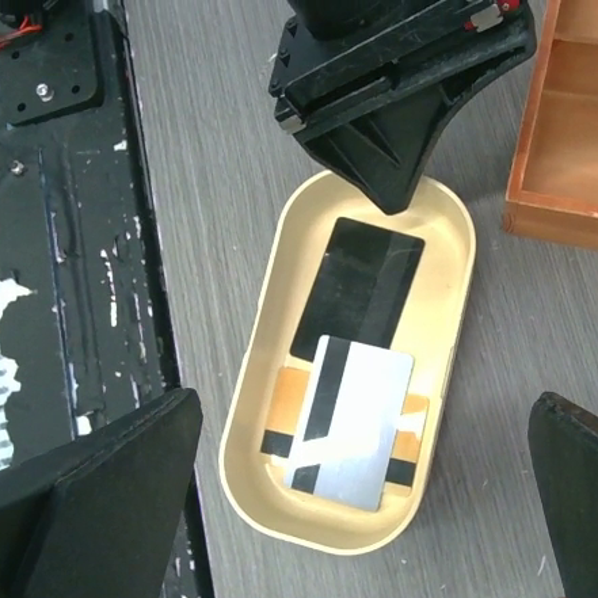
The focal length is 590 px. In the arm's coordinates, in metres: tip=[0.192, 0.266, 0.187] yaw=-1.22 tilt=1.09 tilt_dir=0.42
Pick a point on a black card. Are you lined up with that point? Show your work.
Black card: pixel (362, 280)
Where the gripper would land, going straight down: (408, 431)
Error right in the image ≈ -0.024 m
Error up in the image ≈ 0.085 m
Image right, in the arm's axes = (cos(yaw), sin(yaw)) = (cos(-1.22), sin(-1.22)) = (0.344, -0.939)
Image up, in the arm's axes = (-sin(yaw), cos(yaw)) = (0.939, 0.344)
Move = error right × image right + error up × image up = -0.024 × (0.344, -0.939) + 0.085 × (0.939, 0.344) = (0.072, 0.052) m
Goal = tip + move = (0.192, 0.266) + (0.072, 0.052) = (0.264, 0.318) m
Length of the move = √(0.072² + 0.052²) = 0.089 m
Lined up (within 0.02 m)? 0.089 ≥ 0.02, so no
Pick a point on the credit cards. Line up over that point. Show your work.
Credit cards: pixel (354, 427)
Where the gripper would land, going straight down: (408, 431)
Error right in the image ≈ -0.029 m
Error up in the image ≈ 0.003 m
Image right, in the arm's axes = (cos(yaw), sin(yaw)) = (cos(-1.22), sin(-1.22)) = (0.344, -0.939)
Image up, in the arm's axes = (-sin(yaw), cos(yaw)) = (0.939, 0.344)
Move = error right × image right + error up × image up = -0.029 × (0.344, -0.939) + 0.003 × (0.939, 0.344) = (-0.007, 0.028) m
Goal = tip + move = (0.192, 0.266) + (-0.007, 0.028) = (0.185, 0.294) m
Length of the move = √((-0.007)² + 0.028²) = 0.029 m
Lined up before moving (within 0.02 m)? 0.029 ≥ 0.02, so no
